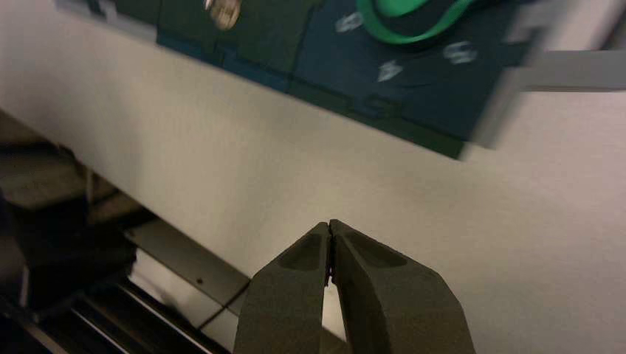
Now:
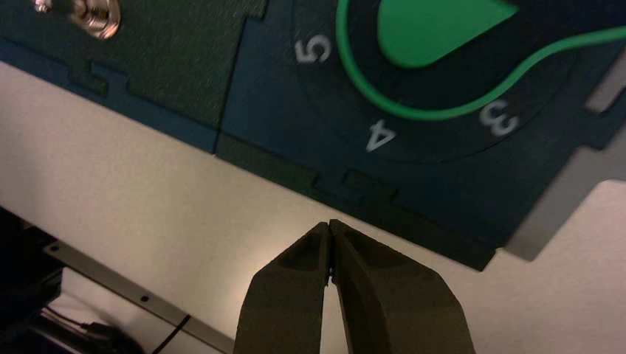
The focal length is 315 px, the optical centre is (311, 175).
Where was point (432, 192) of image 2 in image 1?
[420, 105]
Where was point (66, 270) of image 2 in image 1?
[138, 251]
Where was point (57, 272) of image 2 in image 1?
[132, 250]
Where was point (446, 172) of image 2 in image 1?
[428, 90]
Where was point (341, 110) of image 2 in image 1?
[363, 57]
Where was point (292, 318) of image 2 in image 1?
on the gripper
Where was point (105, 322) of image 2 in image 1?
[164, 301]
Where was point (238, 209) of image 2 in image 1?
[289, 175]
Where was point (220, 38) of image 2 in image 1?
[295, 21]
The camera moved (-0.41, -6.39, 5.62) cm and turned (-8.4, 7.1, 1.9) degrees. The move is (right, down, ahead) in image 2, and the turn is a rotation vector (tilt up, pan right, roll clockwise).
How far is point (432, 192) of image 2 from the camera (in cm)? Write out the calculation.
Same point in image 1: (420, 105)
Lens distortion: small
Without the rotation = (420, 105) rotated by (8.4, -7.1, -1.9) degrees = (379, 55)
Parallax in y = 55 − 192 = -137 px
Pixels from centre = 55 − 175 = -120 px
Depth = (focal length × move down − pixels from centre × move ahead) / parallax = (315 × (-6.39) − (-120) × 5.62) / (-137) = (-2012.85 − (-674.4)) / (-137) = -1338.45 / (-137) = 9.8 cm
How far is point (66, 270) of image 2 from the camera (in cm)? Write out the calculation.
Same point in image 1: (138, 251)
Lens distortion: small
Without the rotation = (138, 251) rotated by (8.4, -7.1, -1.9) degrees = (91, 214)
Parallax in y = 214 − 270 = -56 px
Pixels from centre = 214 − 175 = 39 px
Depth = (focal length × move down − pixels from centre × move ahead) / parallax = (315 × (-6.39) − 39 × 5.62) / (-56) = (-2012.85 − 219.18) / (-56) = -2232.03 / (-56) = 39.9 cm
